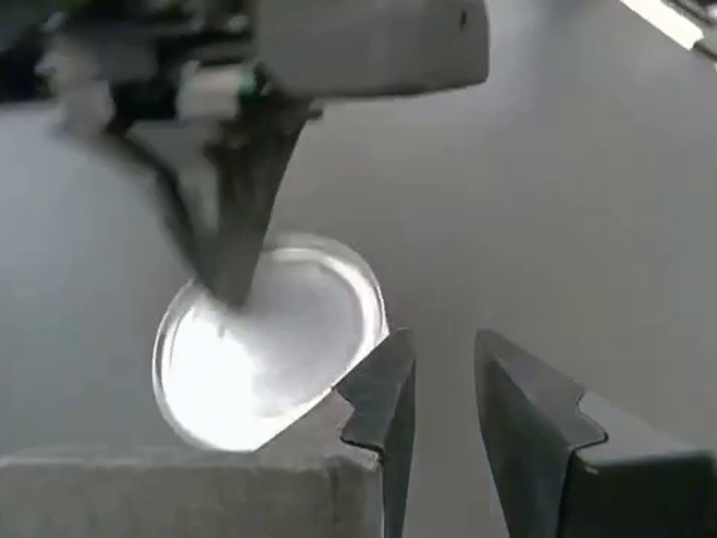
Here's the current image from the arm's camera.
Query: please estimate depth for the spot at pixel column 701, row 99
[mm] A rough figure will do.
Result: 261
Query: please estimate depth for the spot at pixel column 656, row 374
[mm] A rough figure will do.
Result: 175
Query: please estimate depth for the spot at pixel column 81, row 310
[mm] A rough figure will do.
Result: 244
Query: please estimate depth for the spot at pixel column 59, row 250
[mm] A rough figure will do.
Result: 272
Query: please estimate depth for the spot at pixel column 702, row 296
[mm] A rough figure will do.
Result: 191
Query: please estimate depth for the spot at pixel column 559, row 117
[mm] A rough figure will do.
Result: 271
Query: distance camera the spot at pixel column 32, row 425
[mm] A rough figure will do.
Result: 210
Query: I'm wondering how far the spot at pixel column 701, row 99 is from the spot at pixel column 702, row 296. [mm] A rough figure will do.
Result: 140
